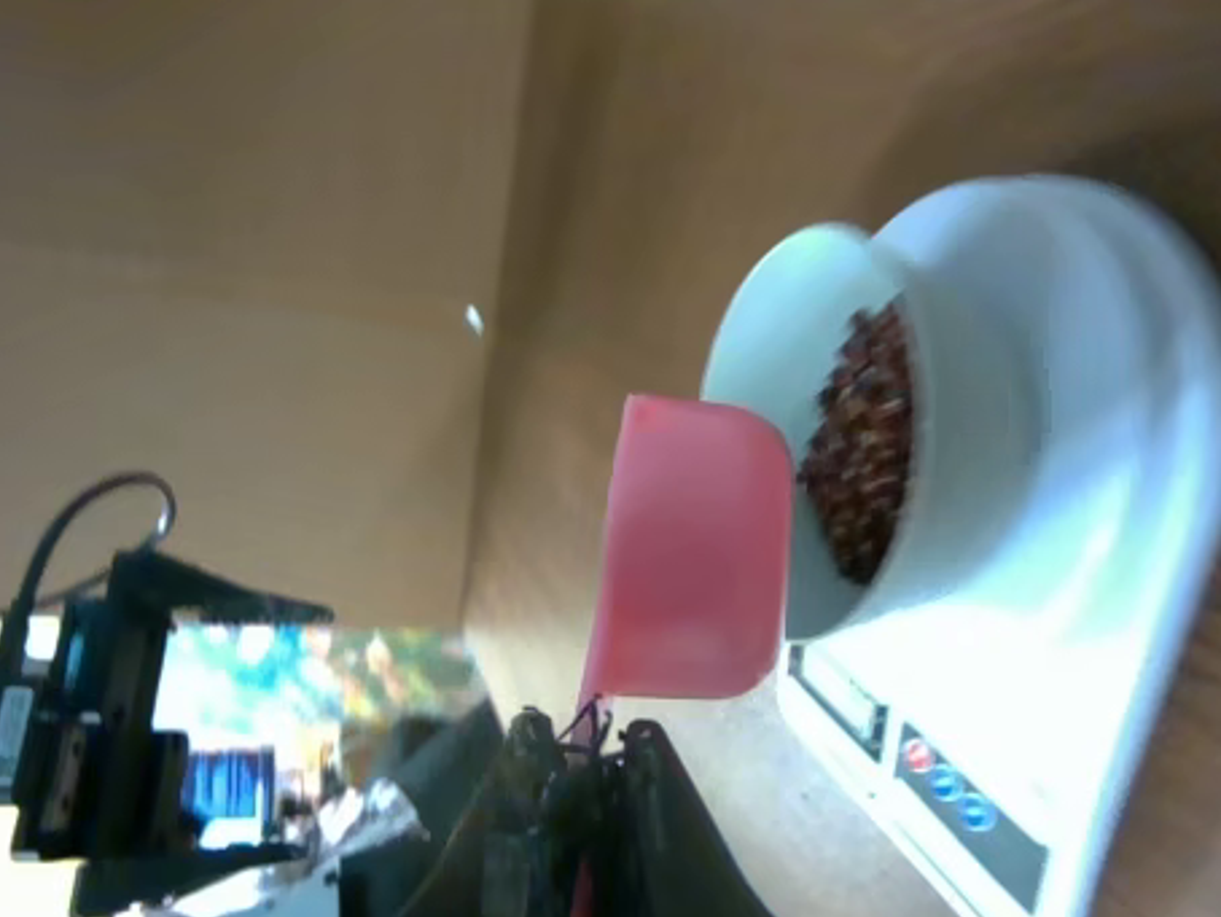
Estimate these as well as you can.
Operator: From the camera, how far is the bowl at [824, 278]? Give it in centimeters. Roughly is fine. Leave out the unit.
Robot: 28
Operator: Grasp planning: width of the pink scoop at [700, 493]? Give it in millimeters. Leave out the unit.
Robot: 22
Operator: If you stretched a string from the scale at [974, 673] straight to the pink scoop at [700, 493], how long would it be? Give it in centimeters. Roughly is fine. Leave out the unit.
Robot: 20
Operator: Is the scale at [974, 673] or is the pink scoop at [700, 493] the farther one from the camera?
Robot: scale
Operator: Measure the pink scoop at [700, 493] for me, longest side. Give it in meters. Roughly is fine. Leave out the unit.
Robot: 0.04
